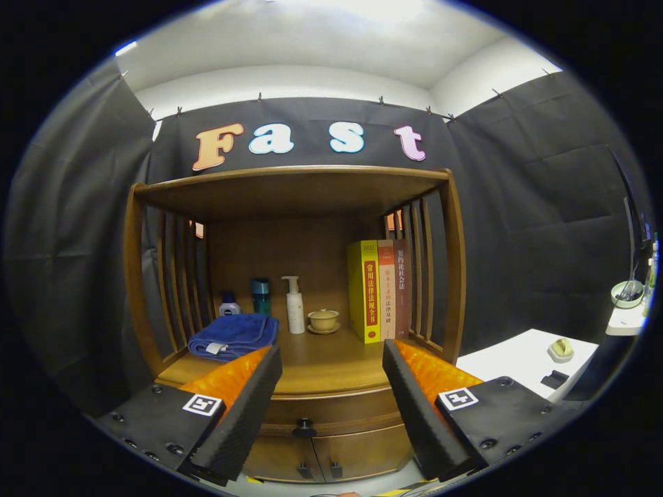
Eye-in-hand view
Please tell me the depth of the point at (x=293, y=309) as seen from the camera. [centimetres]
59.5

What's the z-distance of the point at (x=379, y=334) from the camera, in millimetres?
488

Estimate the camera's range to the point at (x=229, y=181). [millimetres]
318

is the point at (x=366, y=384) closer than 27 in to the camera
yes

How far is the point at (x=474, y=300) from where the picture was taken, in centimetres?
95.8

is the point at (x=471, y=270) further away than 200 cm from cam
no

